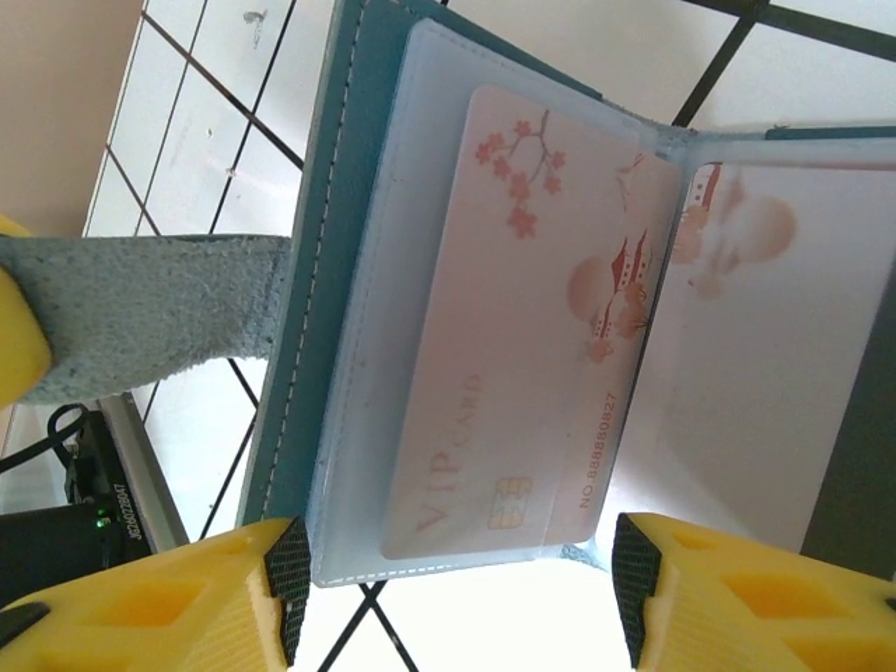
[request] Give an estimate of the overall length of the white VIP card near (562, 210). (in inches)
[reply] It measures roughly 3.3in.
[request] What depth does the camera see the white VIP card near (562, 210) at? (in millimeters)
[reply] Looks like 101mm.
